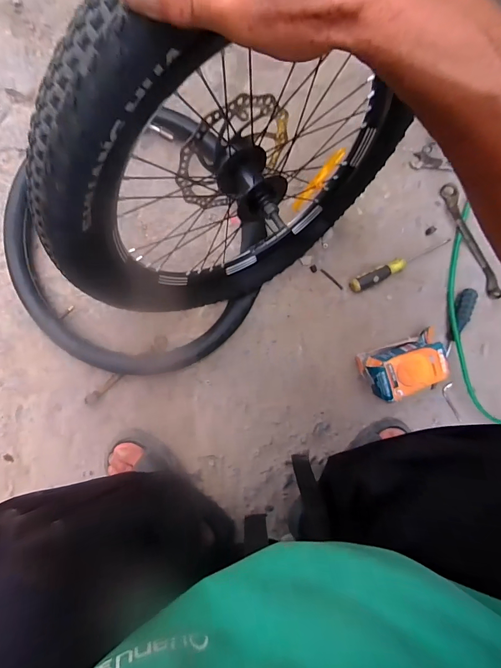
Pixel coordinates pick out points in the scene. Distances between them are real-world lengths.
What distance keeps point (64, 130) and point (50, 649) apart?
36.1 cm

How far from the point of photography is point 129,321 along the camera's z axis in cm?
60.6

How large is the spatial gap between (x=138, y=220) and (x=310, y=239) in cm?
30.0

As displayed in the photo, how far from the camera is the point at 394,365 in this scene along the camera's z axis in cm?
55.8

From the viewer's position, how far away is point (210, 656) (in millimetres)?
228

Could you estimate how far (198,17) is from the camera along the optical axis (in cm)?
17.0

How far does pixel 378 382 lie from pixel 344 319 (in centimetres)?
12.4

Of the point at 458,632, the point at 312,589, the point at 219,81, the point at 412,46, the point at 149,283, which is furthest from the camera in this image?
the point at 219,81

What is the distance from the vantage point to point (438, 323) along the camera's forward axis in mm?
617

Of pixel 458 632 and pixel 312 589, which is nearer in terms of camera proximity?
pixel 458 632

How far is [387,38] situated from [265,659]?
37.4cm

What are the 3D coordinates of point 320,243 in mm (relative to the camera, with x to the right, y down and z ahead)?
(127, -164, 605)

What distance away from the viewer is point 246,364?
610mm

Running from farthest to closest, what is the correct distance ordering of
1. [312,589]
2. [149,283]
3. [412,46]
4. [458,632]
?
[149,283]
[312,589]
[458,632]
[412,46]

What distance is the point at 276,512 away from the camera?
65.1cm

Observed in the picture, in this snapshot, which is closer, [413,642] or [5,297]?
[413,642]

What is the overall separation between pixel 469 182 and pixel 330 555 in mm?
278

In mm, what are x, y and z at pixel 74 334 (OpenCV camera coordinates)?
(-310, 1, 589)

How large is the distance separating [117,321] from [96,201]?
35.3 cm

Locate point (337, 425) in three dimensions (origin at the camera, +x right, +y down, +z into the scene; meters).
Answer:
(0.165, 0.173, 0.635)

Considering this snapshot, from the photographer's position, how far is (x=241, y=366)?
1.999ft

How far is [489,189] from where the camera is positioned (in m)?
0.193
